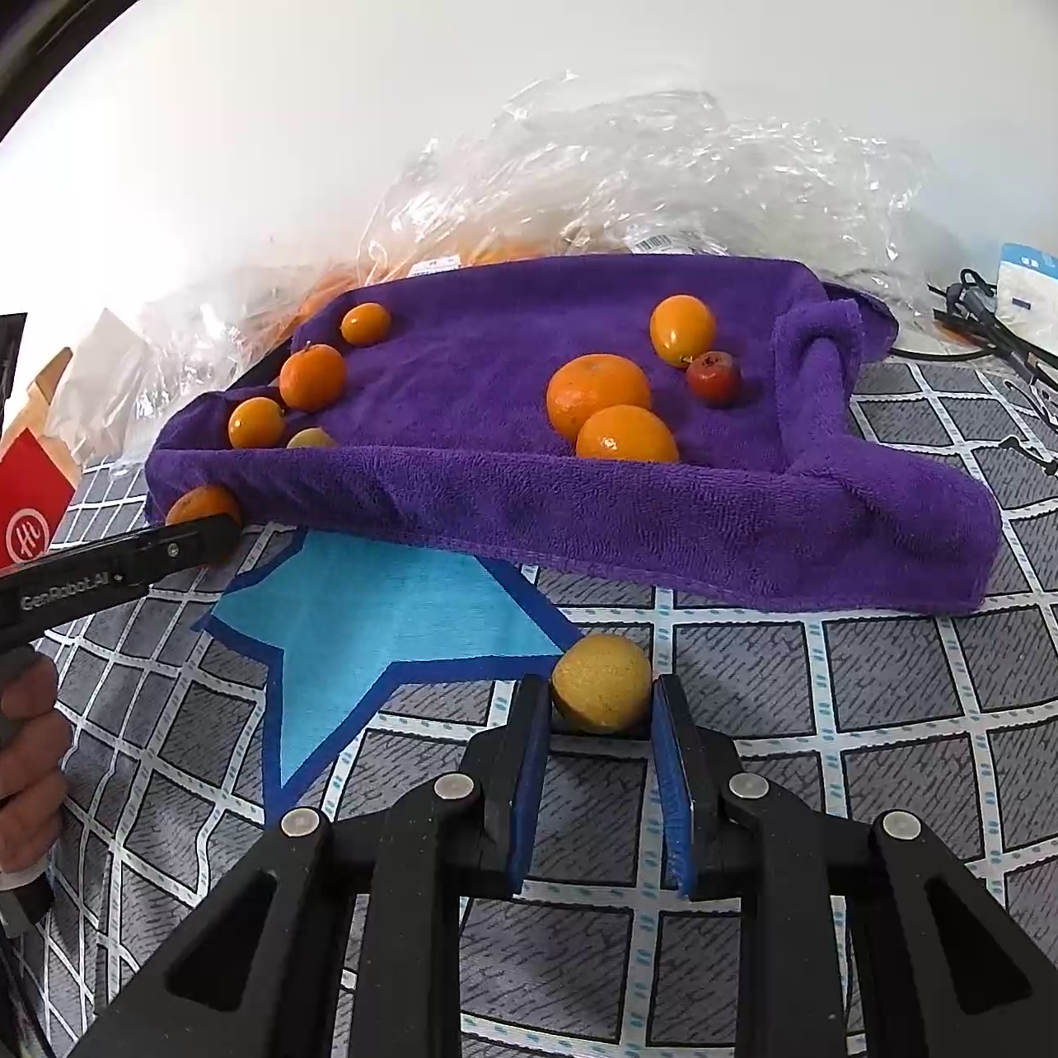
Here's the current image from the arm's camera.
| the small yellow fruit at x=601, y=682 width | 2.3 cm |
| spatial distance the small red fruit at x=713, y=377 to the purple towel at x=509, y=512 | 9.9 cm |
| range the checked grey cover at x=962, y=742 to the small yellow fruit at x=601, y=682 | 9.6 cm |
